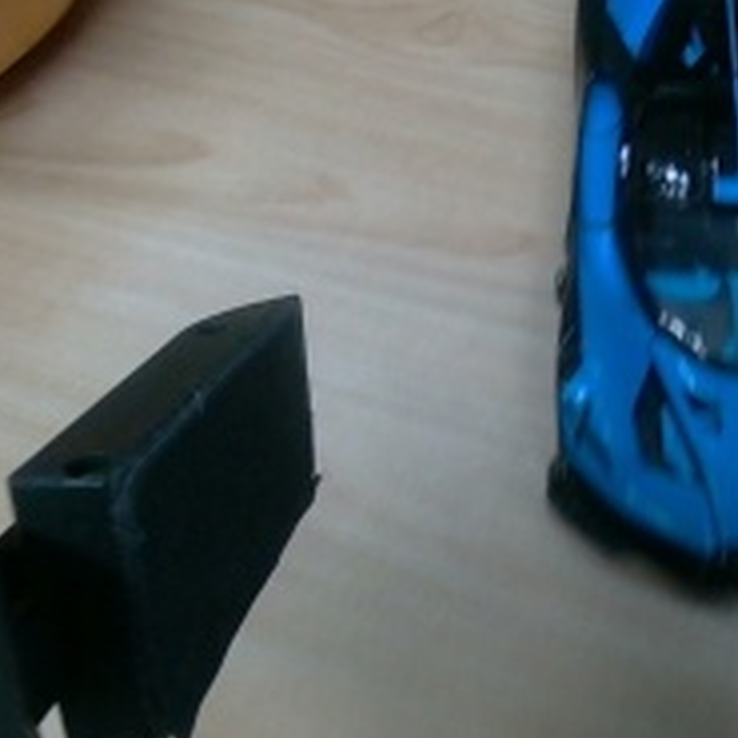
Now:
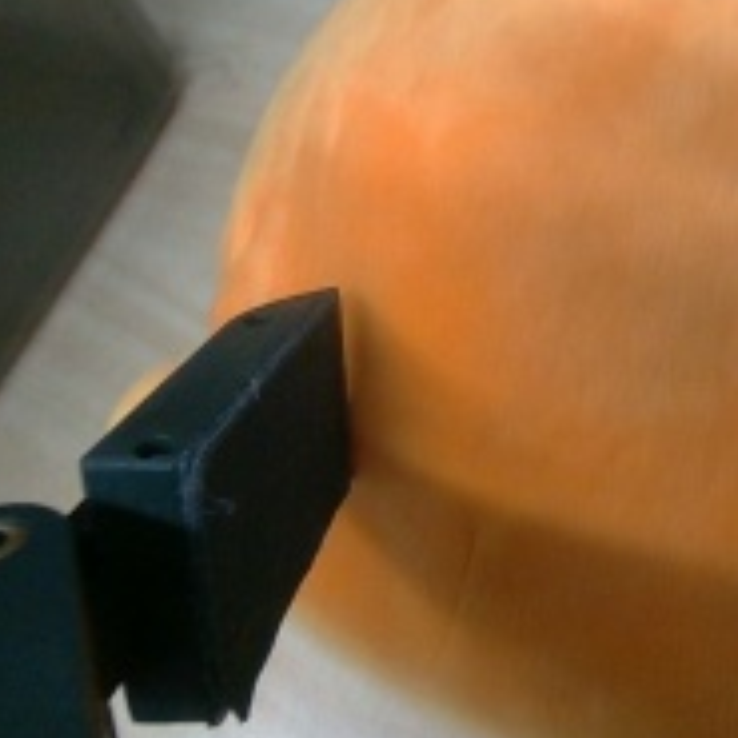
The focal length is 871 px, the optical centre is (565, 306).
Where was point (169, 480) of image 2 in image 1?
on the gripper
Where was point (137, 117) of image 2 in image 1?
out of view
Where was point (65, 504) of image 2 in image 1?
on the gripper
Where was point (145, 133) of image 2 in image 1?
out of view
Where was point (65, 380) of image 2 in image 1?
out of view
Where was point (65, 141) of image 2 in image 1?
out of view
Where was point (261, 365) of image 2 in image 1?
on the gripper
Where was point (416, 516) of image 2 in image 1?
out of view
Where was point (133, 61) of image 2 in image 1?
out of view
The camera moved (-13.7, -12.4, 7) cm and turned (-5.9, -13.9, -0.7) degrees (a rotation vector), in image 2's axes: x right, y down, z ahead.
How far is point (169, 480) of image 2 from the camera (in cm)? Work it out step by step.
In image 1: it moves with the camera, so can't triangulate
Depth by eye ≈ 6.5 cm
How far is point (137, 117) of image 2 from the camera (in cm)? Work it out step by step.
In image 1: out of view, so can't triangulate
Depth by eye ≈ 25.8 cm
